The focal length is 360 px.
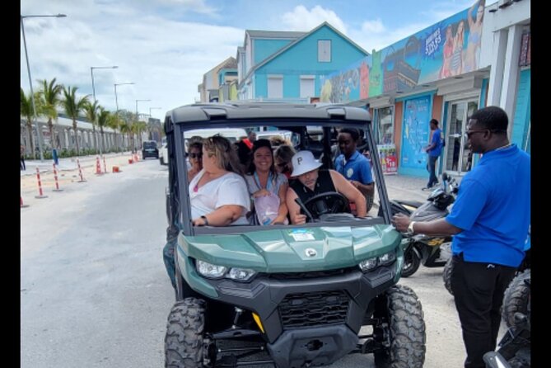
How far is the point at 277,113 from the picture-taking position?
2.82m

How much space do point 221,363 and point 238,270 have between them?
669 mm

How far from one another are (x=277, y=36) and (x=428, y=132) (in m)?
25.6

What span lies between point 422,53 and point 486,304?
1032 cm

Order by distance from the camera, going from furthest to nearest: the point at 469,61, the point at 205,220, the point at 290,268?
the point at 469,61 → the point at 205,220 → the point at 290,268

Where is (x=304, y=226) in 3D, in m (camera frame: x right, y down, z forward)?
(0.22, 0.32, 2.78)

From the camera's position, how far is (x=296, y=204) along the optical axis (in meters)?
3.21

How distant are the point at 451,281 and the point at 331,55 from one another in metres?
30.3

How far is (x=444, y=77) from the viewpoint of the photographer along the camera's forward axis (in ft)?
33.1

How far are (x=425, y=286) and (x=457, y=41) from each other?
7.45 m

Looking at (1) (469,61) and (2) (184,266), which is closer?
(2) (184,266)

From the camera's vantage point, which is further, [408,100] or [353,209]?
[408,100]

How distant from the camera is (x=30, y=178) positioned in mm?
18391

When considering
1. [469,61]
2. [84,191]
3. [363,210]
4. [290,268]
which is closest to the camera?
[290,268]

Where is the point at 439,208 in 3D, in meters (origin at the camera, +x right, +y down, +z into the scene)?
(1.94, 0.29, 4.31)

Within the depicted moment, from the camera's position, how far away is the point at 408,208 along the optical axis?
521cm

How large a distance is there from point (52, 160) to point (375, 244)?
37.9 metres

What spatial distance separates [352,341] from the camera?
92.1 inches

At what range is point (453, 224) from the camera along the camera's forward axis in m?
2.42

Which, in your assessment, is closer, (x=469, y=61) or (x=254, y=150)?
(x=254, y=150)

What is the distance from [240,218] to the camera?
304 centimetres

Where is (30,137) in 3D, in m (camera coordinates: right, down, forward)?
(-22.30, -4.23, 33.16)

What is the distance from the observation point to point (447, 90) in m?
11.1
